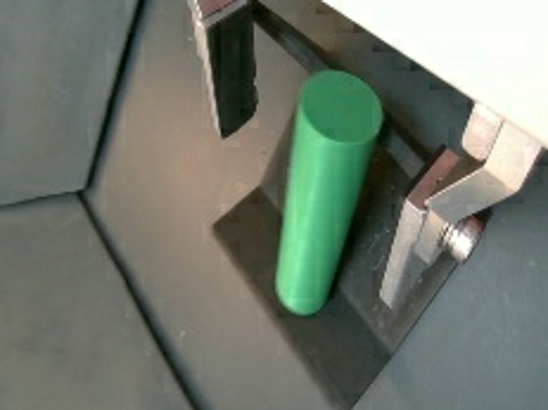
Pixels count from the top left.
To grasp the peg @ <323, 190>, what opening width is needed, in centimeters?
Around 3.0 centimeters, I'd say.
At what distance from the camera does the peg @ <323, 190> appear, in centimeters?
14.9 centimeters, roughly.
